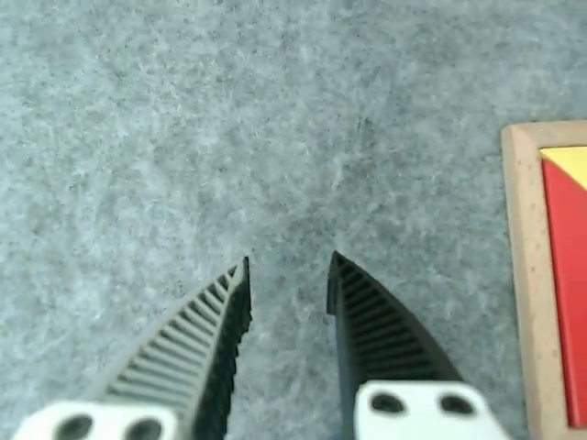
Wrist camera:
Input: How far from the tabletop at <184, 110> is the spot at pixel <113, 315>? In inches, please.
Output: The estimated distance from the tabletop at <184, 110> to the spot at pixel <113, 315> is 3.2 inches.
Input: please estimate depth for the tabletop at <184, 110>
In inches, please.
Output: Seen from the camera, the tabletop at <184, 110> lies at a depth of 6.3 inches.
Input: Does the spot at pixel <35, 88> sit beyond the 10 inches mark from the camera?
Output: Nope
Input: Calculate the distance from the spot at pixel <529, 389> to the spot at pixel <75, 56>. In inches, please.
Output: Measured point to point, the spot at pixel <529, 389> and the spot at pixel <75, 56> are 8.2 inches apart.
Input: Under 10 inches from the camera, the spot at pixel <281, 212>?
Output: Yep
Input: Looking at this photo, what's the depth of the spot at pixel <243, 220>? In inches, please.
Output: The spot at pixel <243, 220> lies at roughly 6.1 inches from the camera.
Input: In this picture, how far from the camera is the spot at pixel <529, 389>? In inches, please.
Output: The distance between the lens and the spot at pixel <529, 389> is 5.9 inches.
